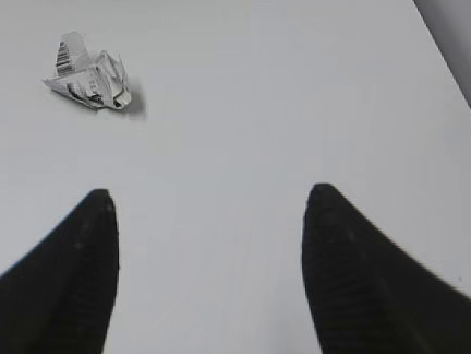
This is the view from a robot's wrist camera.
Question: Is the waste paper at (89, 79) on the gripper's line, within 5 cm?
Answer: no

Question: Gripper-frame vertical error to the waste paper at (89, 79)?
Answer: down 7.5 cm

